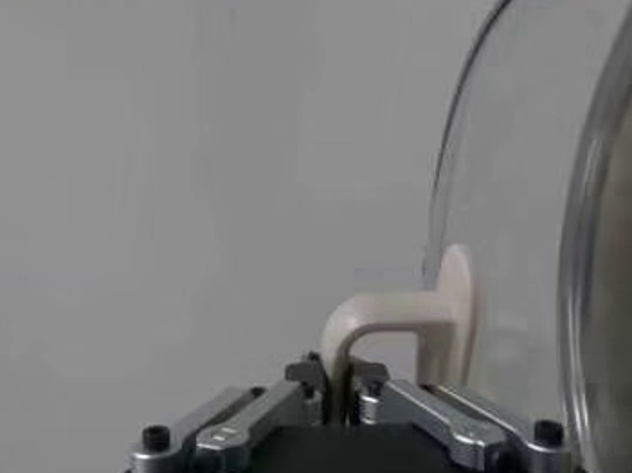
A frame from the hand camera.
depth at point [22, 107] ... 542 mm
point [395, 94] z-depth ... 528 mm
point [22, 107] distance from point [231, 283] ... 255 mm
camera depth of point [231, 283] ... 548 mm
